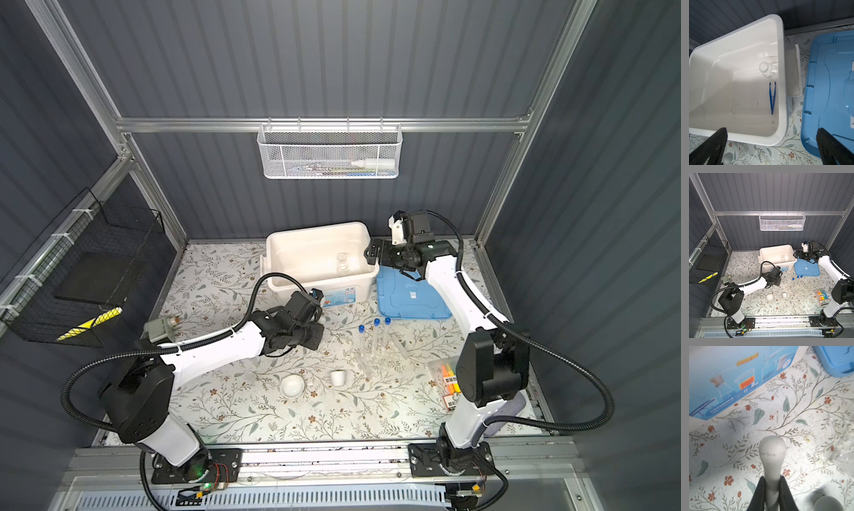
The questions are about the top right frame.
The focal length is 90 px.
<question>In this image, is the bin at <781, 57> less than 0.061 metres from the tips of the fingers? Answer yes or no.</question>
<answer>no</answer>
